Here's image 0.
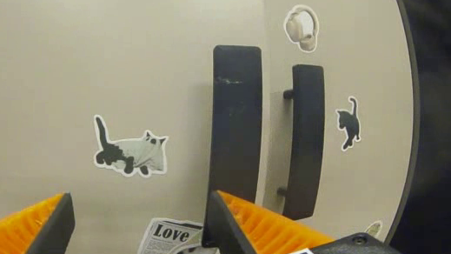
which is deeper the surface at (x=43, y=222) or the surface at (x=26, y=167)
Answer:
The surface at (x=26, y=167)
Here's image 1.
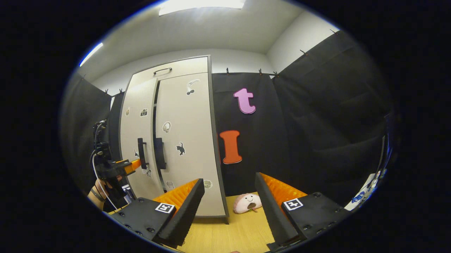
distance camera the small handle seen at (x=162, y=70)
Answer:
49.6 centimeters
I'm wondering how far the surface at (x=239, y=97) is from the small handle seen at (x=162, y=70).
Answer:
71.2 centimeters
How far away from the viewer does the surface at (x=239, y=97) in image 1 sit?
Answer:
101.4 centimeters
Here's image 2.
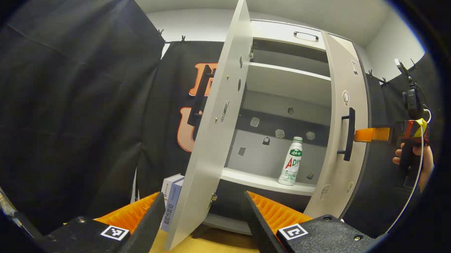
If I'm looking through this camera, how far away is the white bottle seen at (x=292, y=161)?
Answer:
51.8 centimeters
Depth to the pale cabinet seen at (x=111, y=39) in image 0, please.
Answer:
18.4 centimeters
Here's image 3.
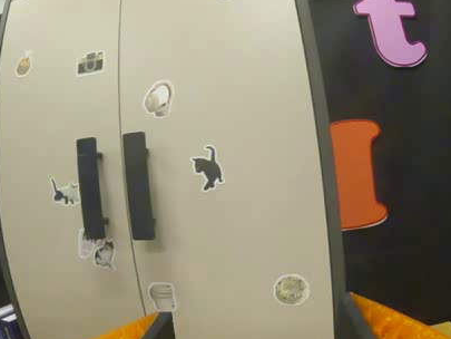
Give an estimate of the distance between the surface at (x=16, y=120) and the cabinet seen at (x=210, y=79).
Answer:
32.5 centimeters
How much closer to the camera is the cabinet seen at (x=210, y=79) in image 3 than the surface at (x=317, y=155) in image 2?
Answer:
25.0 centimeters
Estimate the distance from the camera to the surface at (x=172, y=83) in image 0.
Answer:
20.2 centimeters
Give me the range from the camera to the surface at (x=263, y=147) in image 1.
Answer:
96.2 centimeters
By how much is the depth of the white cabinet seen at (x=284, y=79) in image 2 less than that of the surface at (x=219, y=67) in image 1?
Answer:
96.5 centimeters
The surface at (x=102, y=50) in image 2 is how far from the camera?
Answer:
46.0 centimeters
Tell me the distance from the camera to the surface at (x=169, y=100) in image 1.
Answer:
45.0 centimeters
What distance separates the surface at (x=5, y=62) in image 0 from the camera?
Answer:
15.4 centimeters
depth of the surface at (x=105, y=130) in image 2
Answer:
61.9 centimeters
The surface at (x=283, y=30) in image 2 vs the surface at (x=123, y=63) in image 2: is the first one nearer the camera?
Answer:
Yes
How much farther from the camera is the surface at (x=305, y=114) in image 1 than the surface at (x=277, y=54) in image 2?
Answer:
13.6 centimeters
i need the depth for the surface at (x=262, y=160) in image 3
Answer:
42.2 centimeters
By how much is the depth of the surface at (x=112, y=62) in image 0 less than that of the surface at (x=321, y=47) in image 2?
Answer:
29.8 centimeters
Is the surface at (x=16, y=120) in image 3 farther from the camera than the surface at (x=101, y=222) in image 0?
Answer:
Yes
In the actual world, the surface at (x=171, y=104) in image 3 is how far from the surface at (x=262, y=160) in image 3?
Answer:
14.1 centimeters
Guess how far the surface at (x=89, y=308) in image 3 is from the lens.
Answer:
47.1 centimeters
